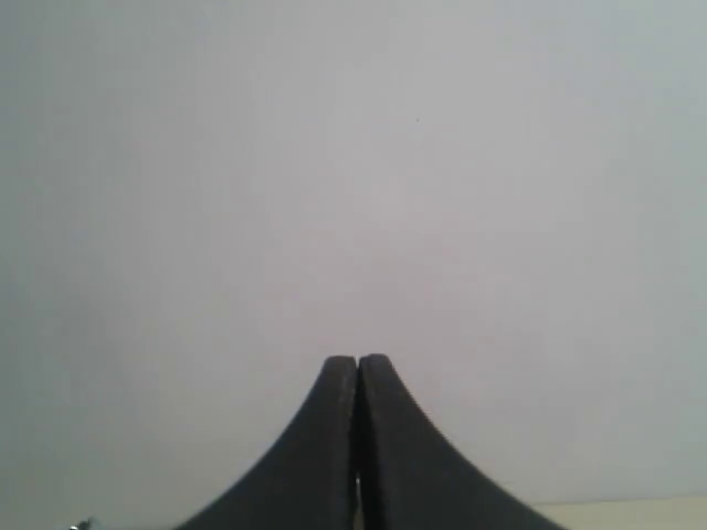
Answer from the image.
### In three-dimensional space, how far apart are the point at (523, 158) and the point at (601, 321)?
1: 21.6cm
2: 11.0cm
1: 21.6cm

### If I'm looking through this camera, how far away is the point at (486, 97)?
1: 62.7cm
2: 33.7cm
1: 62.7cm

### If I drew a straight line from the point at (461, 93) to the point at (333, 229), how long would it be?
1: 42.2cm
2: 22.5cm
2: 22.5cm

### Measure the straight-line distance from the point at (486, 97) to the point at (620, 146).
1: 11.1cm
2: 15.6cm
2: 15.6cm

